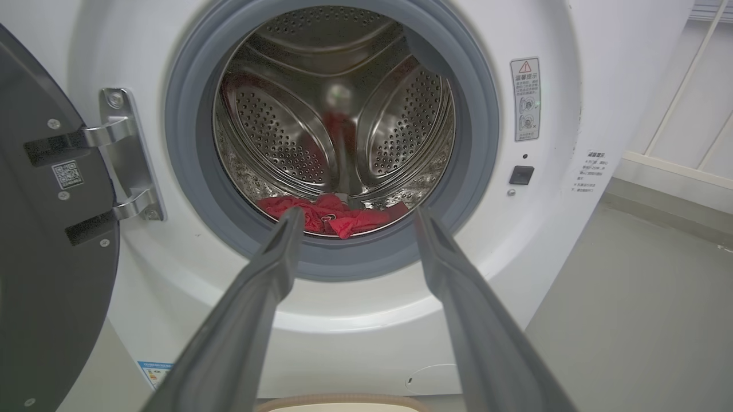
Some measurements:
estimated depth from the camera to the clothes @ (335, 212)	49cm
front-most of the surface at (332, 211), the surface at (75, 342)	The surface at (75, 342)
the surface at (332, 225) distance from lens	46cm
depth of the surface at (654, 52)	24cm
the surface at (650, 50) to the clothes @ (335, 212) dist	43cm
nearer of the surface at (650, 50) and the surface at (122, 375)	The surface at (650, 50)
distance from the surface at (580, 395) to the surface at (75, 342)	85cm
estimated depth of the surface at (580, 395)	57cm
